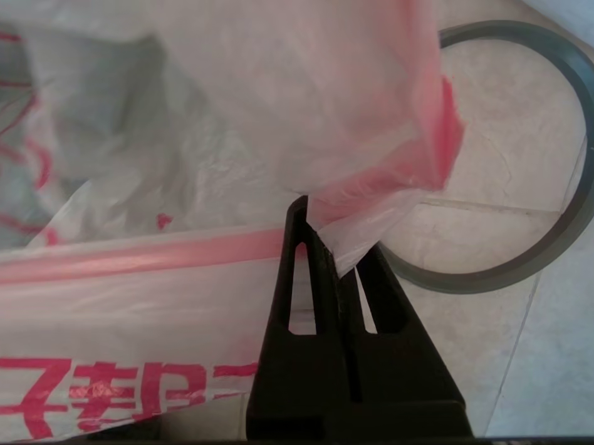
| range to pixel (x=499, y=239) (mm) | 416 |
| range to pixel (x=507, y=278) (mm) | 423 |
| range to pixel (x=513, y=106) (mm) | 371 |
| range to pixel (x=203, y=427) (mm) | 479 |
